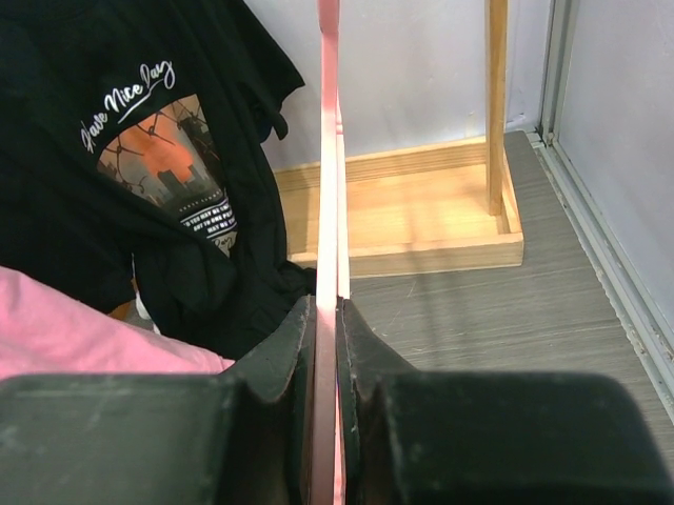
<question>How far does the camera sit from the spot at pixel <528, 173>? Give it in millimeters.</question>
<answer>675 millimeters</answer>
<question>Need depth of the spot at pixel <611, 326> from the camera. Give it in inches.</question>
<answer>19.1 inches</answer>
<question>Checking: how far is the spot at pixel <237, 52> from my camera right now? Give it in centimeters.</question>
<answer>57.2 centimeters</answer>
